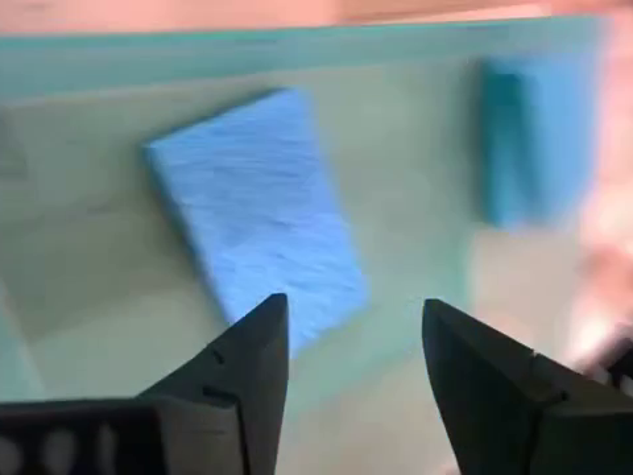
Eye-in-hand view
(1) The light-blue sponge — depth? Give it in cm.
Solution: 16.0 cm
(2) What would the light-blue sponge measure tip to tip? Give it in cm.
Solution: 9.9 cm
